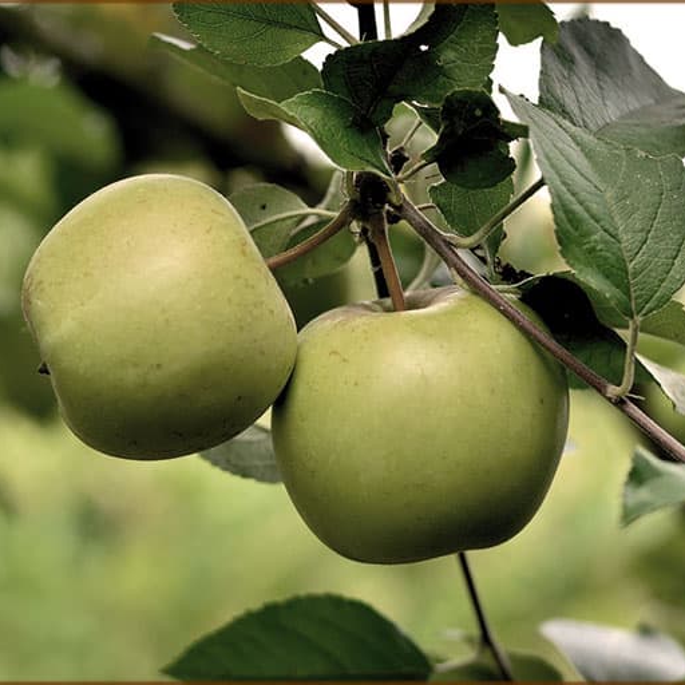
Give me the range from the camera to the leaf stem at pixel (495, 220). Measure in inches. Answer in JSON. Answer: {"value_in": 18}
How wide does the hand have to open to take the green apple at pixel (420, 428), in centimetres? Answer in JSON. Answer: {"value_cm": 7}
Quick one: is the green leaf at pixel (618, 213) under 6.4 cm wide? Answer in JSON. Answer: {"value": true}
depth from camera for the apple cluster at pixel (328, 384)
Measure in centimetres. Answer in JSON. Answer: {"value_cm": 46}
